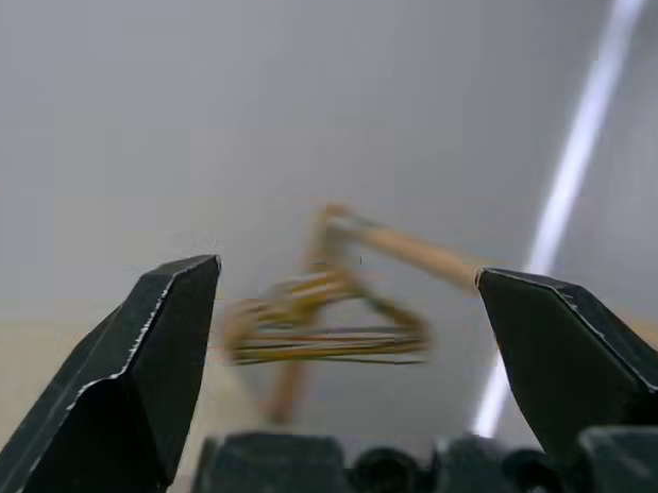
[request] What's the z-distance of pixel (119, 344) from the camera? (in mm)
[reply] 61
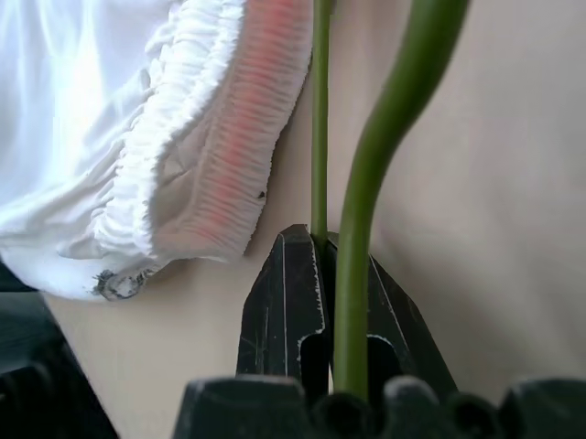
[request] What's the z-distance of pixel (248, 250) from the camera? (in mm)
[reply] 117
